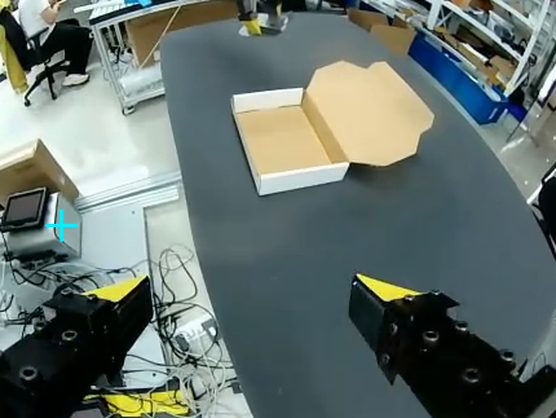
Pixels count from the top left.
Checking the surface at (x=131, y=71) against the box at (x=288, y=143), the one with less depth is the box at (x=288, y=143).
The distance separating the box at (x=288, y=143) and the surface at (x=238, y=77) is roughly 234 mm.
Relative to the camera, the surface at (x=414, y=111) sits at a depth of 403 mm.
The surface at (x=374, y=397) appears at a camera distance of 268 mm.
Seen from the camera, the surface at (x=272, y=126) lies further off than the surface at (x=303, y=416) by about 230 mm.
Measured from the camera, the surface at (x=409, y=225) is 397 mm away.
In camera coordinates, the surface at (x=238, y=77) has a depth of 563 mm.
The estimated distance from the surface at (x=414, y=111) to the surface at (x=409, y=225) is 191 mm.
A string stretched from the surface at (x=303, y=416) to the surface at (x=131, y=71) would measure 1913 mm.
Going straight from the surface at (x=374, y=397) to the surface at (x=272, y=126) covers 467 mm.
